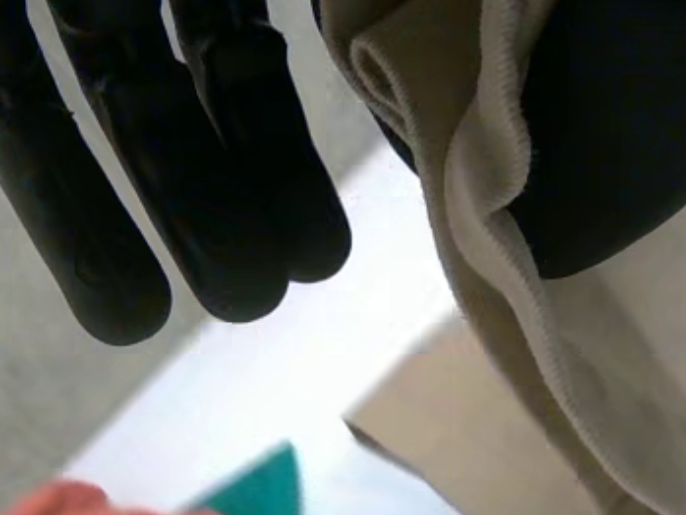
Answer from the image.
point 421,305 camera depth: 20.8 inches
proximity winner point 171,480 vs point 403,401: Point 403,401
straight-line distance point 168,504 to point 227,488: 2.8 inches
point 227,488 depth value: 19.1 inches
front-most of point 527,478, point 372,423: Point 527,478
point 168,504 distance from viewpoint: 20.8 inches
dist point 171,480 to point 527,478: 11.6 inches
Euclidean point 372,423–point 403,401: 0.9 inches
